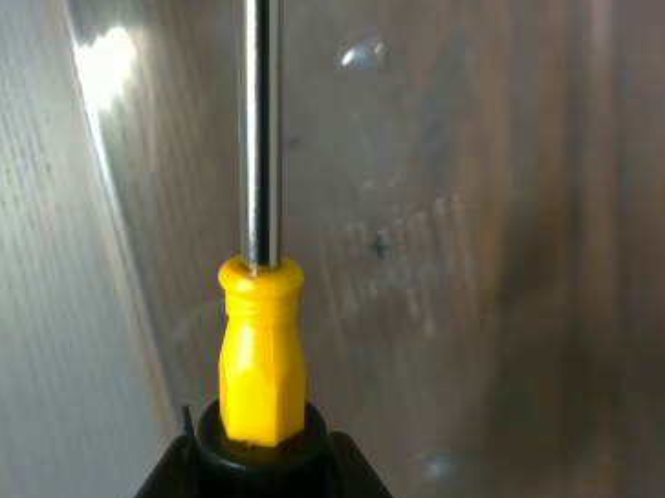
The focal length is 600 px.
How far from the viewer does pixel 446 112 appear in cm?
16.1

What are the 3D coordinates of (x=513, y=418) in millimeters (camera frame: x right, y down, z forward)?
(51, 48, 175)

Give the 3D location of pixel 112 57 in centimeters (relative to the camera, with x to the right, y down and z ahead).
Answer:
(-6.3, -5.5, 16.4)

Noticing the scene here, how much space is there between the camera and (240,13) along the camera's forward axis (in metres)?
0.160

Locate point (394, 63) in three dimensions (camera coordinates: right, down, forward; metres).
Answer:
(0.016, -0.048, 0.160)

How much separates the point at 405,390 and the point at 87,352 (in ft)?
0.328

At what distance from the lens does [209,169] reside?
16.9 centimetres

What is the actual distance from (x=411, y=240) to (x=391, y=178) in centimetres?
1.8

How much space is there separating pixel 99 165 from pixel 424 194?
94 millimetres

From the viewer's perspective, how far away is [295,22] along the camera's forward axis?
0.160m

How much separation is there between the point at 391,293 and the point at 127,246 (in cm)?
7.9

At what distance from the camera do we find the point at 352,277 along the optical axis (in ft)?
0.562

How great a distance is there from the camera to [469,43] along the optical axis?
15.8cm

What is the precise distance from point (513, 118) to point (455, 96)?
0.62 inches

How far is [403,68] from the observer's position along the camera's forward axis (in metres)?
0.160

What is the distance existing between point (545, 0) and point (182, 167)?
103 millimetres

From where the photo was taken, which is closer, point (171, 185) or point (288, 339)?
point (288, 339)

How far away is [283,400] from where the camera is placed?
8.1 cm

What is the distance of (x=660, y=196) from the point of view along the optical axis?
16.2 cm

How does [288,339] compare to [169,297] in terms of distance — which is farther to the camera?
[169,297]

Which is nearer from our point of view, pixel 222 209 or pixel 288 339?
pixel 288 339
